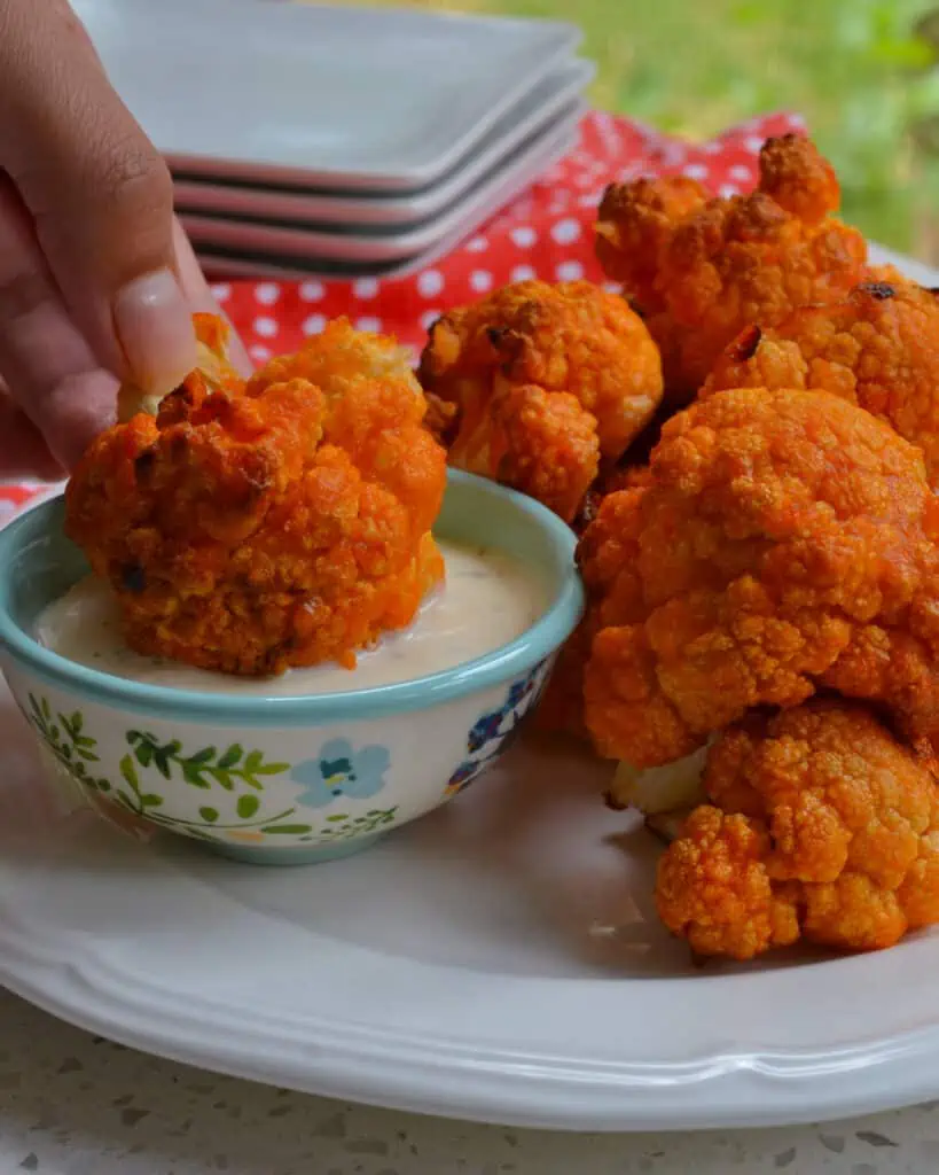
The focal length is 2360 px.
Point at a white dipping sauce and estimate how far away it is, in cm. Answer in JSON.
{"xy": [405, 654], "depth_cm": 38.7}
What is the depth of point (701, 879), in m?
0.367
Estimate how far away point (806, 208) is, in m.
0.457
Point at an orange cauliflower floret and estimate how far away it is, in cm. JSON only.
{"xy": [270, 511], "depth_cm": 37.5}
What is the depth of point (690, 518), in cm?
38.6
